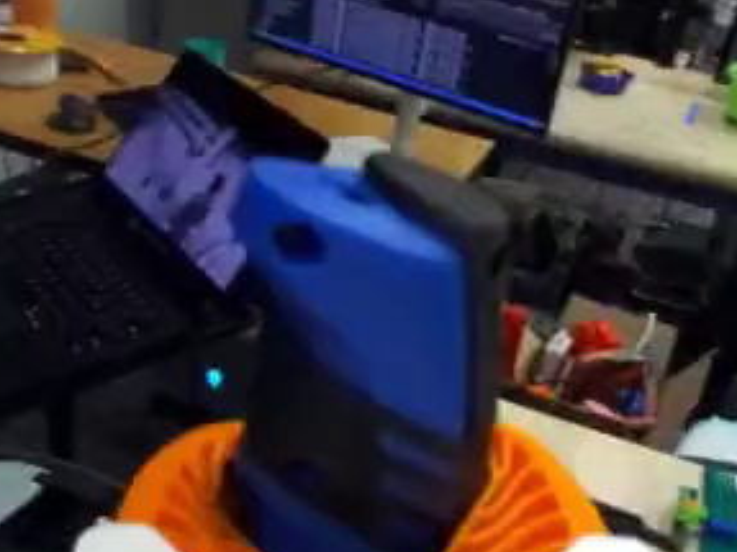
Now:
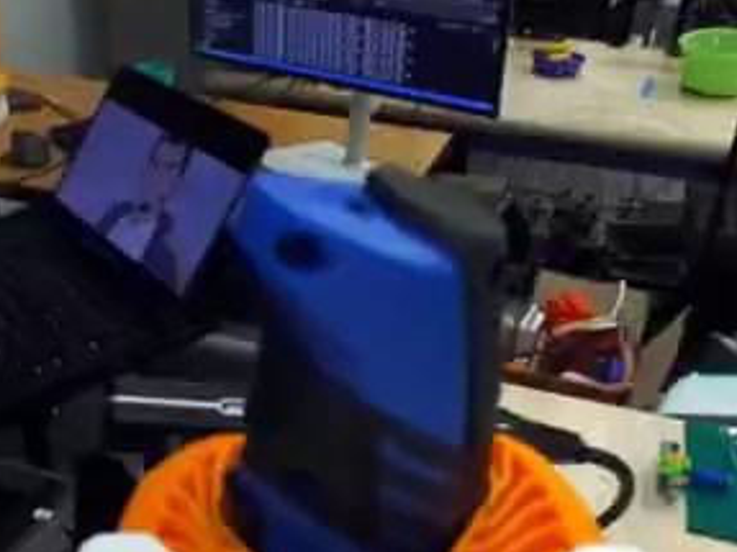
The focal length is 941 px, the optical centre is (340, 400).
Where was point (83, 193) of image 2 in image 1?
[131, 170]
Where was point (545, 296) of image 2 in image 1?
[574, 321]
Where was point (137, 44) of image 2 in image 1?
[190, 21]
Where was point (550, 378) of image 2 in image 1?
[572, 407]
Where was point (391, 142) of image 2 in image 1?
[435, 144]
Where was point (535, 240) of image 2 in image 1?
[560, 251]
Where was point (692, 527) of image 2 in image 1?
out of view
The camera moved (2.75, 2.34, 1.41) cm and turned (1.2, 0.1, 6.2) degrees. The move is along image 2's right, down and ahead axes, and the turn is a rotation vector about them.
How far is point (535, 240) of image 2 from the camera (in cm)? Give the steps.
Match in image 1: (560, 251)
Lens distortion: small
With the camera's turn undone = (560, 251) rotated by (-1.2, -0.1, -6.2) degrees = (541, 248)
Shift in y = 248 − 240 = 8 px, too small to triangulate
Depth by eye ≈ 272.8 cm
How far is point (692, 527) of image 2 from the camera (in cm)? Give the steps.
Match in image 1: out of view, so can't triangulate
Depth by eye ≈ 73.3 cm
